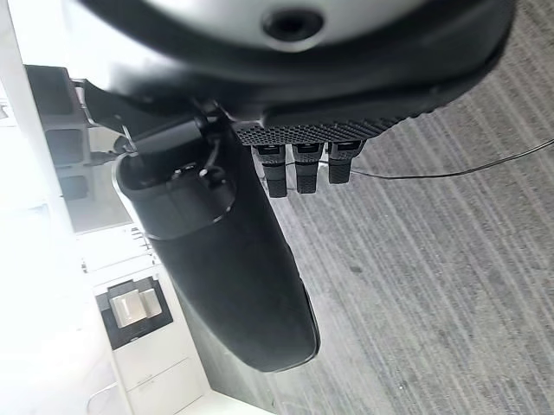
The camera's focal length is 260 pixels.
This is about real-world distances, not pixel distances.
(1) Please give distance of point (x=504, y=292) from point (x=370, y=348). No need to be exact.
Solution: roughly 0.47 m
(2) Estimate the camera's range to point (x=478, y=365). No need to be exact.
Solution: Around 0.63 m.
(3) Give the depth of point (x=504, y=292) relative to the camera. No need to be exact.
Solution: Approximately 0.56 m.
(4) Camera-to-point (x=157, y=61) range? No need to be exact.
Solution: Approximately 0.04 m.
